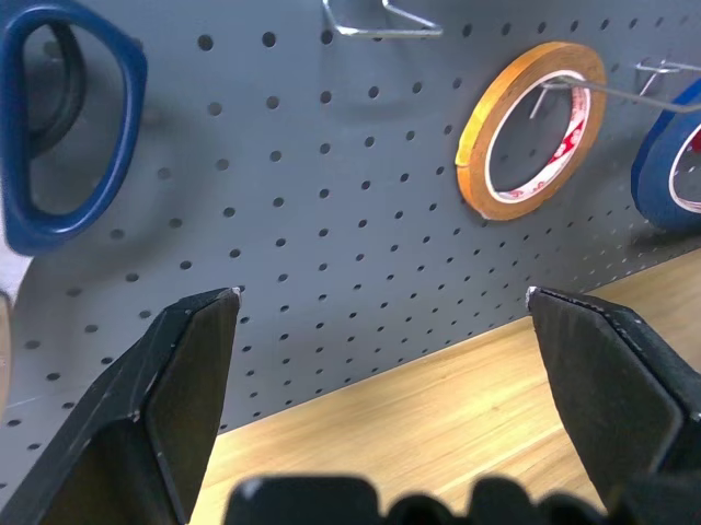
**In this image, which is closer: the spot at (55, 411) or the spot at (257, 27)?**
spot at (257, 27)

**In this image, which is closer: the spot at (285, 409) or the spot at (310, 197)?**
spot at (310, 197)

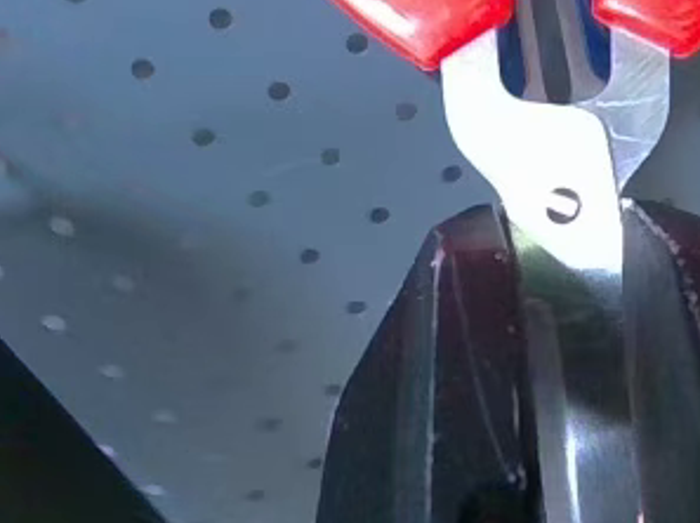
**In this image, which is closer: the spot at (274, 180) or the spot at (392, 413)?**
spot at (392, 413)

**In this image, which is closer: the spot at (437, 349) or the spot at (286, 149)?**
spot at (437, 349)

